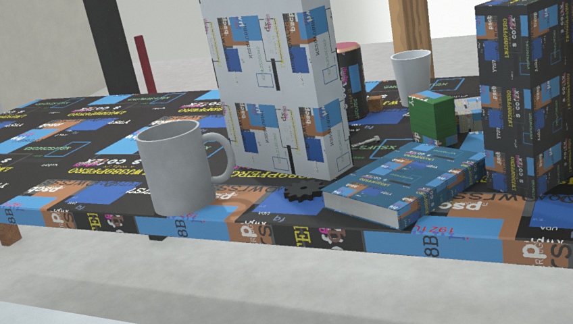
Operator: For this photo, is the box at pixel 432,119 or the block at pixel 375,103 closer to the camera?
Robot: the box
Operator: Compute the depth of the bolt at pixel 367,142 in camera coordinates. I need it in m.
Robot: 0.922 meters
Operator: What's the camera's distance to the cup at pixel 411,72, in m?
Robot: 1.035 meters
